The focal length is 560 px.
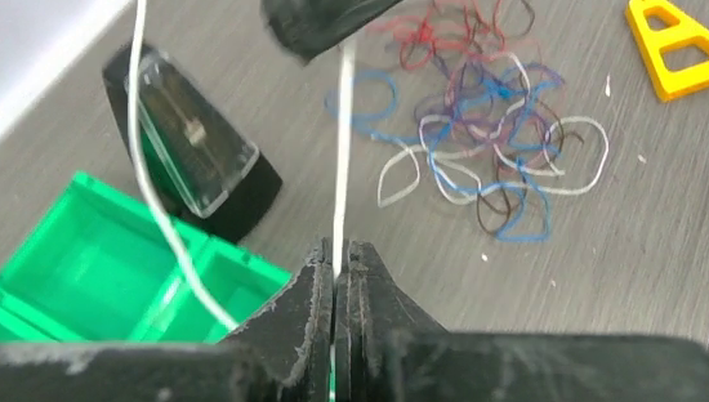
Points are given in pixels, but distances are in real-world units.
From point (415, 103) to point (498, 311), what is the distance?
0.228 metres

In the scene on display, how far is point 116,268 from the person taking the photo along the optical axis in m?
0.520

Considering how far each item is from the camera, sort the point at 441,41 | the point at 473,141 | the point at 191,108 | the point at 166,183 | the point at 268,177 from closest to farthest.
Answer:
1. the point at 191,108
2. the point at 166,183
3. the point at 268,177
4. the point at 473,141
5. the point at 441,41

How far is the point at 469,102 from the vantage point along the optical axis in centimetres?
57.6

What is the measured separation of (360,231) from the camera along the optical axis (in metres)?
0.522

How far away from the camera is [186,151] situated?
42.9 centimetres

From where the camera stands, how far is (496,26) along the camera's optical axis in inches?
24.34

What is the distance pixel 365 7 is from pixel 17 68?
642mm

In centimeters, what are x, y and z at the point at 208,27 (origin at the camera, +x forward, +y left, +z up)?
(65.1, 17.3, 20.5)

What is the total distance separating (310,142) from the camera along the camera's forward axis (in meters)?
0.569

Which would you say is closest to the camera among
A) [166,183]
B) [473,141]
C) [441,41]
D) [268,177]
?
[166,183]

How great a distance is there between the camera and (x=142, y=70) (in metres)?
0.371

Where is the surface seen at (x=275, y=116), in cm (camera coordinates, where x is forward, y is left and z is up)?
(58.6, 8.4, 8.9)

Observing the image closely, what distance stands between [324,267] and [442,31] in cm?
55.3

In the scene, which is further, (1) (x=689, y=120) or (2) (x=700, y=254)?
(1) (x=689, y=120)

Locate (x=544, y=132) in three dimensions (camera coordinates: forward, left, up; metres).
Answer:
(0.554, -0.190, 0.069)

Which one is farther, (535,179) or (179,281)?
(535,179)

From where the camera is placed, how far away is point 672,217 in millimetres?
505

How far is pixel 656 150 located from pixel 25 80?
680 mm

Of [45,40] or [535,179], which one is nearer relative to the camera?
[535,179]

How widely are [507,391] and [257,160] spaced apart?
47.2 centimetres

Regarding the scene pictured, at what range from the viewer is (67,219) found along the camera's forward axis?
0.514 meters

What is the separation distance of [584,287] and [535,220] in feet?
0.236
